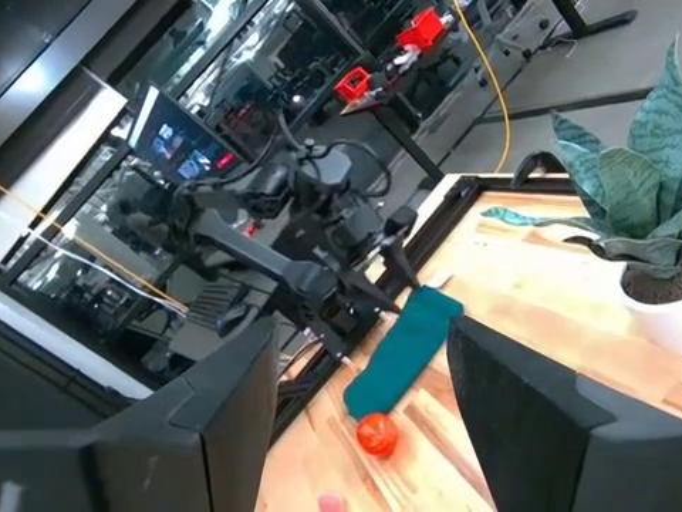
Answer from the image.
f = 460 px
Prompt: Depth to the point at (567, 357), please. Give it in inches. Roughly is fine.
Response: The camera is 20in from the point at (567, 357).

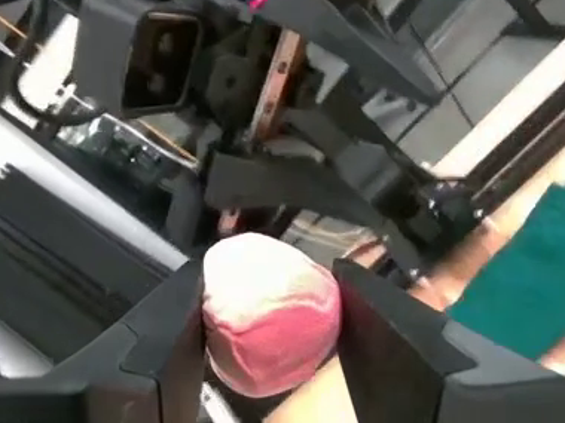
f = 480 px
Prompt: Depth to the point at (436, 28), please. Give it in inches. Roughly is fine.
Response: The camera is 137in from the point at (436, 28).

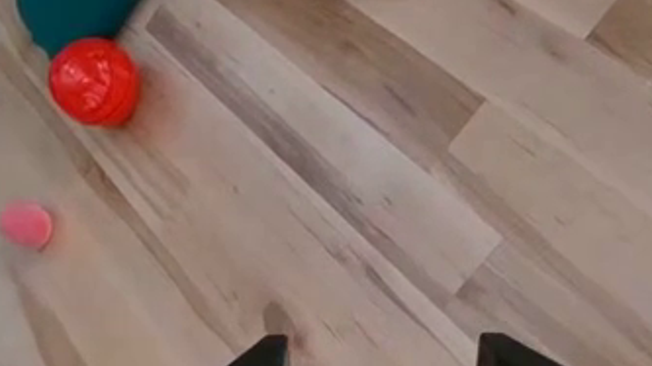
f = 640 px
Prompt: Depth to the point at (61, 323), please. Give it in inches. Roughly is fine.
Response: The camera is 16in from the point at (61, 323).

